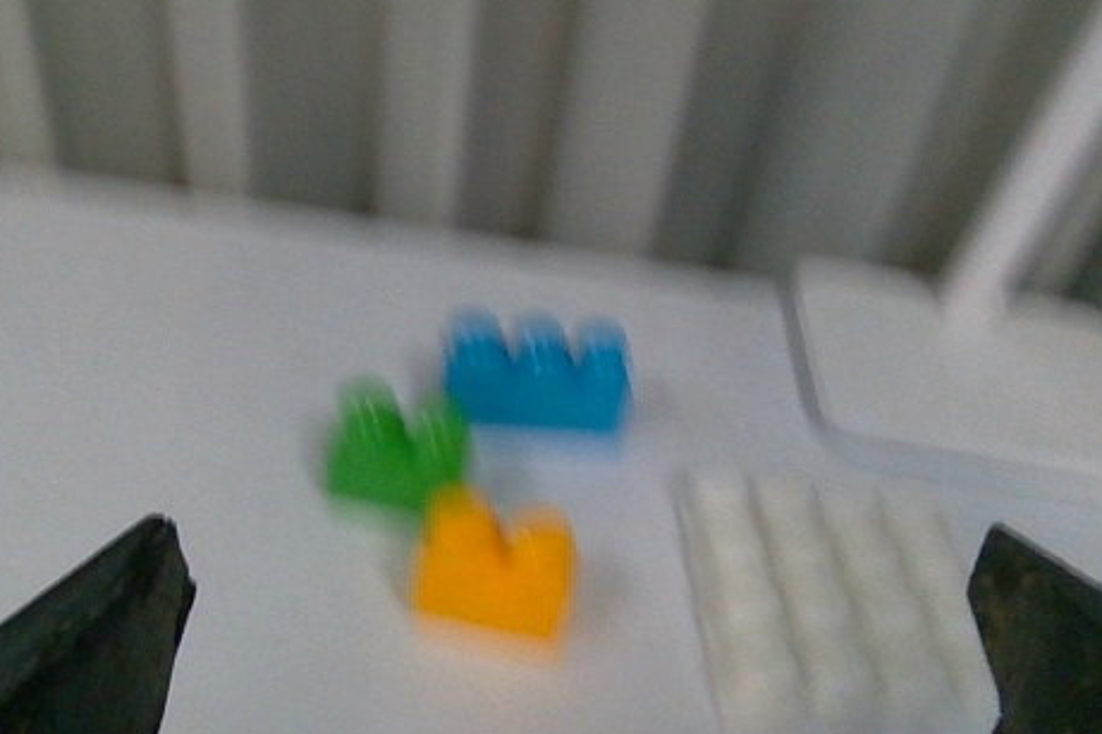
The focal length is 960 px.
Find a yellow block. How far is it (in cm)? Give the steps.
Location: (493, 565)
Edge pixels: (421, 549), (573, 581)
Apparent size = sqrt((573 - 421)^2 + (581 - 549)^2) = 155 px
Real size: about 6.2 cm
Distance from the camera = focal length * real size / apparent size = 960 * 6.2 / 155 = 38.4 cm
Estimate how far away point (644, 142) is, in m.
0.631
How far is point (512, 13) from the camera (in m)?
0.613
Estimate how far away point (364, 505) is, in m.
0.448
